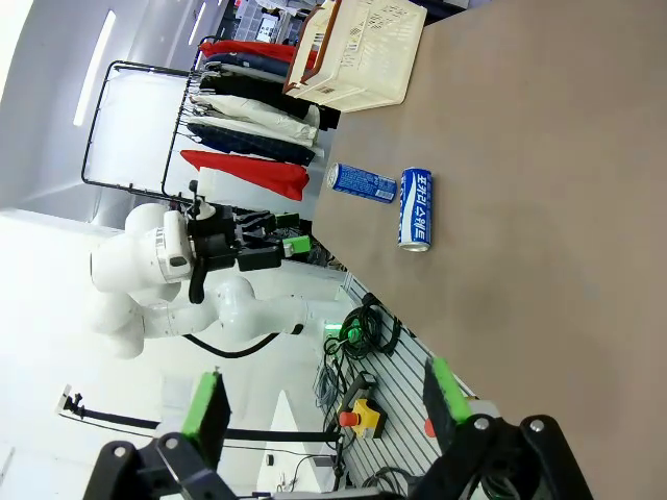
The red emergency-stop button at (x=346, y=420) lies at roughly 0.84 m from the camera.
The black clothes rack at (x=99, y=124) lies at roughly 2.29 m from the camera.
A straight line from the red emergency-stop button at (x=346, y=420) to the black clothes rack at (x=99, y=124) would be 2.68 m long.
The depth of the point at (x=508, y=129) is 0.46 m.
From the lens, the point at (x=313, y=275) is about 2.29 m away.
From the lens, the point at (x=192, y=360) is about 2.13 m away.
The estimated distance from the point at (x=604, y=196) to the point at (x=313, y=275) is 2.03 m.
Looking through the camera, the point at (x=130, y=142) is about 2.42 m away.
